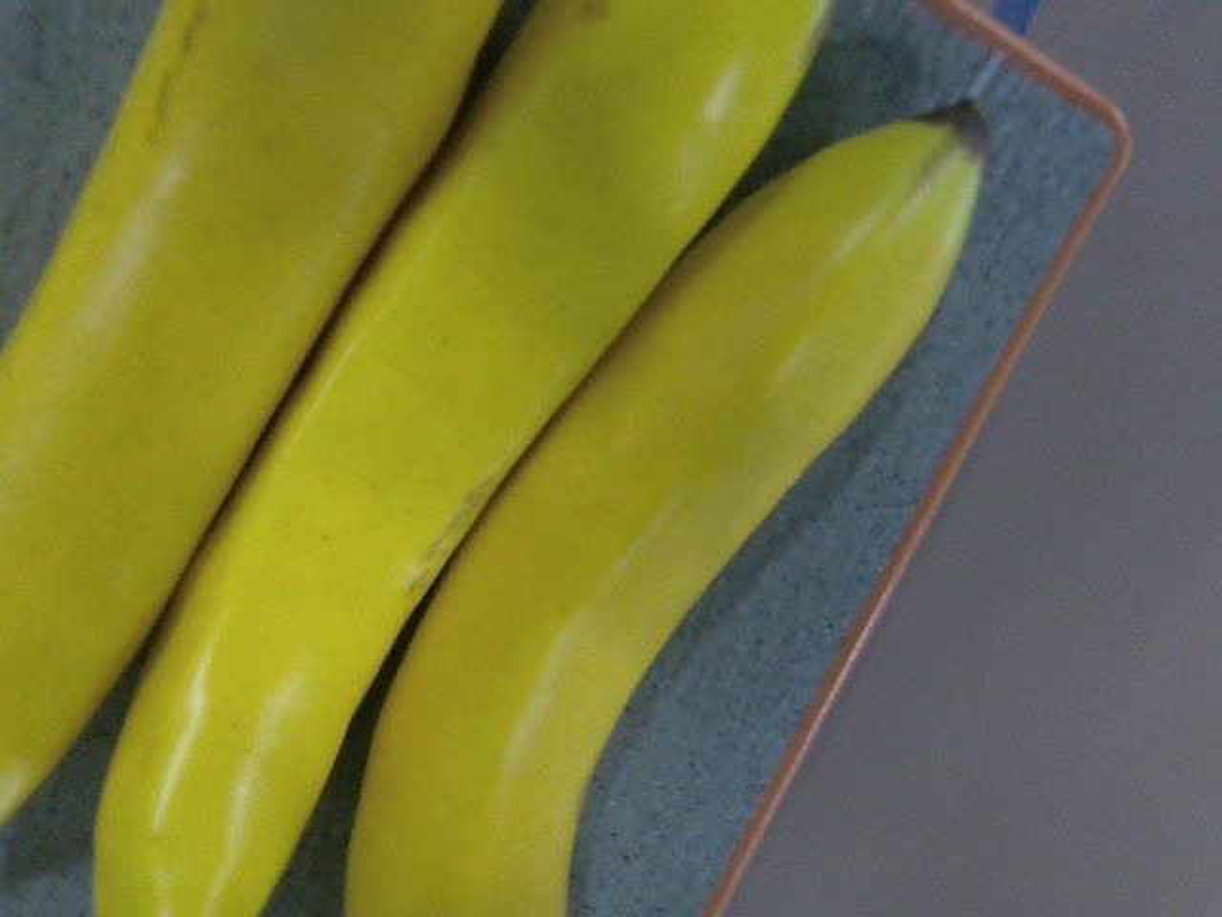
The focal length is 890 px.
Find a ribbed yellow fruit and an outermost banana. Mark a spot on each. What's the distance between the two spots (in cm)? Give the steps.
Ribbed yellow fruit: pixel (273, 132), depth ≈ 11.3 cm
Outermost banana: pixel (787, 316), depth ≈ 13.1 cm
Difference in the image plane ≈ 7.2 cm
Depth difference = 13.1 - 11.3 = 1.8 cm
Total distance = √(difference in the image plane² + depth difference²) = √(7.2² + 1.8²) = 7.4 cm
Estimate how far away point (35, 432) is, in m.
0.12
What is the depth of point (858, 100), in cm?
14.7
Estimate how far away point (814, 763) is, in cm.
26.7
